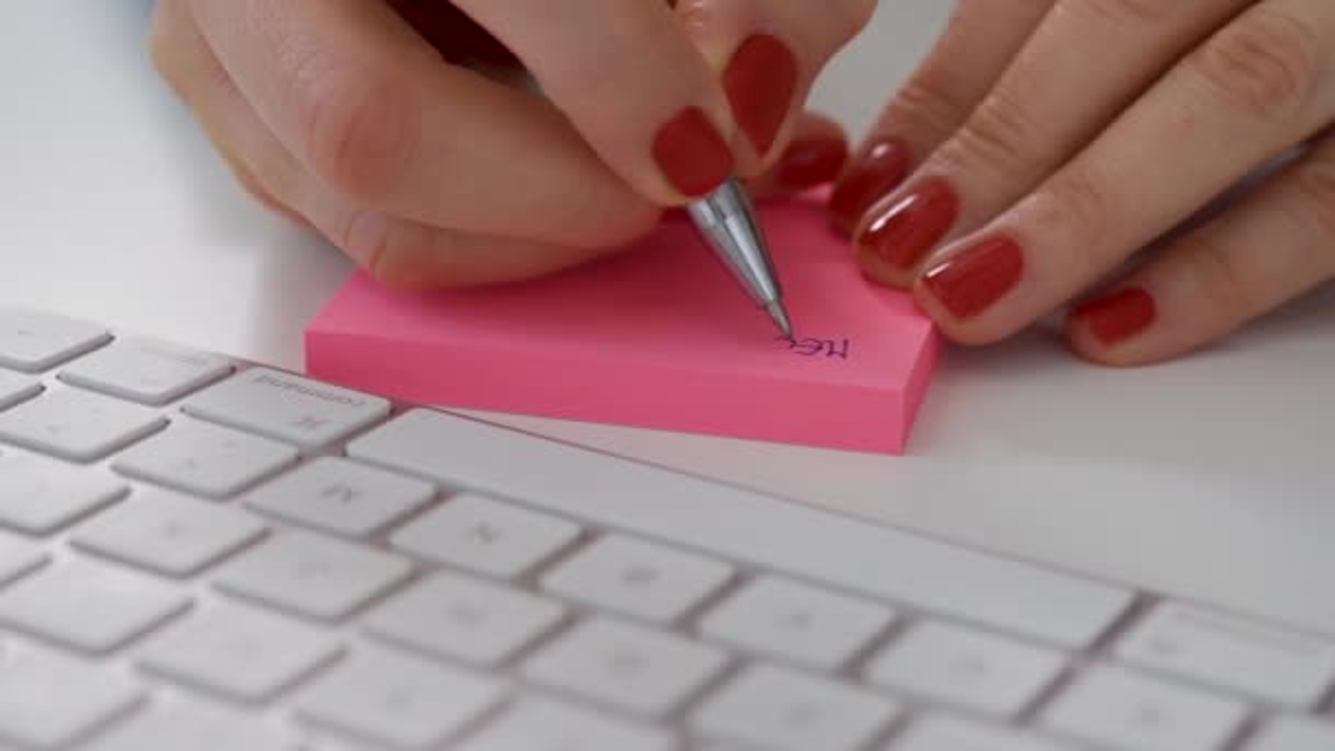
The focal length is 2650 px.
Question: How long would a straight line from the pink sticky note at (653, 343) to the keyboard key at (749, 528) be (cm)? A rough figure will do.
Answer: Approximately 5 centimetres.

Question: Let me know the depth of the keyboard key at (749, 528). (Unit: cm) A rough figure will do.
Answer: Approximately 28 centimetres.

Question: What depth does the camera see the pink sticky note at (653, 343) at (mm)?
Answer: Approximately 335 millimetres.

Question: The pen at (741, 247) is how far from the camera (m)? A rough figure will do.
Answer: Approximately 0.35 metres.

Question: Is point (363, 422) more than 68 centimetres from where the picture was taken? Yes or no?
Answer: No.

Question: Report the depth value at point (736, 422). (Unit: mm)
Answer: Approximately 326 millimetres.

